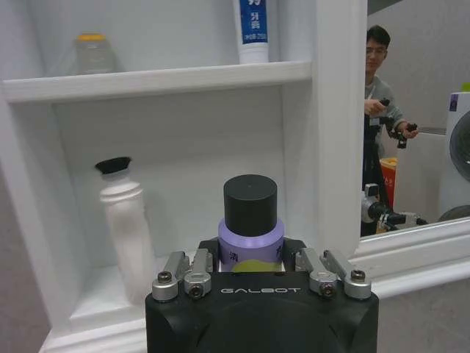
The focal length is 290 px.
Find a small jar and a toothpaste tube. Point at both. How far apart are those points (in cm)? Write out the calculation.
Small jar: pixel (93, 53), depth ≈ 29.9 cm
Toothpaste tube: pixel (252, 29), depth ≈ 29.0 cm
Difference across the image ≈ 16.6 cm
Depth difference = 29.9 - 29.0 = 0.9 cm
Distance = √(difference across the image² + depth difference²) = √(16.6² + 0.9²) = 16.6 cm
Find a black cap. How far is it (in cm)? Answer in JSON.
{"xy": [250, 229], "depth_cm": 18.5}
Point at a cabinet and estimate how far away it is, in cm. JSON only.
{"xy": [154, 79], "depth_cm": 26.1}
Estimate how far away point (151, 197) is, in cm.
36.0
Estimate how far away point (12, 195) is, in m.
0.247
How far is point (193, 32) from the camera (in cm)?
31.5
